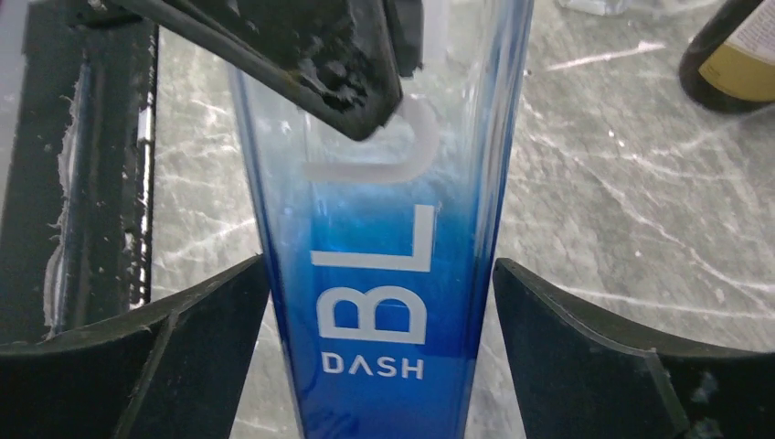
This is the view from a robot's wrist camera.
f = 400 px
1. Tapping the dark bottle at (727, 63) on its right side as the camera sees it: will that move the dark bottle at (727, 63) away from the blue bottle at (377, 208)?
no
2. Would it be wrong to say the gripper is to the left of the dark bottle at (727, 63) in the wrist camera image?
no
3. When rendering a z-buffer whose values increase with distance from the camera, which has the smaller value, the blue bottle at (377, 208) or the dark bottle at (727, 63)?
the blue bottle
